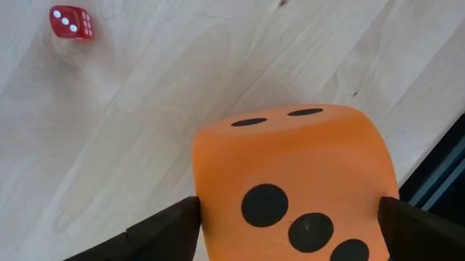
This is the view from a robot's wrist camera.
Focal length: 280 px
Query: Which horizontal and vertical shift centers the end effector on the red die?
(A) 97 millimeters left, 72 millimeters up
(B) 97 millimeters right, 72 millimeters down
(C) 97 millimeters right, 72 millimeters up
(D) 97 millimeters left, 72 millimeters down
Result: A
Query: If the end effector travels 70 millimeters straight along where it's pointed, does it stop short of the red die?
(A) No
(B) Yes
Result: A
